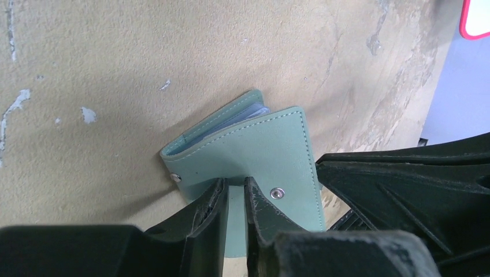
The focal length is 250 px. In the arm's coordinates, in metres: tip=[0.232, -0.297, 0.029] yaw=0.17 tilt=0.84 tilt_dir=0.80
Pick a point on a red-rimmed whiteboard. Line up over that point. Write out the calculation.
Red-rimmed whiteboard: pixel (475, 14)
Where the gripper would land: (234, 182)
Error right in the image ≈ 0.375 m
Error up in the image ≈ 0.116 m
Image right, in the arm's axes = (cos(yaw), sin(yaw)) = (cos(0.17), sin(0.17)) = (0.986, 0.169)
Image up, in the arm's axes = (-sin(yaw), cos(yaw)) = (-0.169, 0.986)
Move = error right × image right + error up × image up = 0.375 × (0.986, 0.169) + 0.116 × (-0.169, 0.986) = (0.350, 0.178) m
New position = tip + move = (0.232, -0.297) + (0.350, 0.178) = (0.582, -0.119) m
Length of the move = √(0.350² + 0.178²) = 0.393 m
Lined up to begin with (within 0.02 m)? 0.393 ≥ 0.02, so no
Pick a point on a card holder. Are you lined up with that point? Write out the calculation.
Card holder: pixel (259, 148)
Where the gripper would land: (234, 182)
Error right in the image ≈ 0.012 m
Error up in the image ≈ 0.021 m
Image right, in the arm's axes = (cos(yaw), sin(yaw)) = (cos(0.17), sin(0.17)) = (0.986, 0.169)
Image up, in the arm's axes = (-sin(yaw), cos(yaw)) = (-0.169, 0.986)
Move = error right × image right + error up × image up = 0.012 × (0.986, 0.169) + 0.021 × (-0.169, 0.986) = (0.008, 0.023) m
New position = tip + move = (0.232, -0.297) + (0.008, 0.023) = (0.240, -0.274) m
Length of the move = √(0.008² + 0.023²) = 0.024 m
Lined up (within 0.02 m)? 0.024 ≥ 0.02, so no
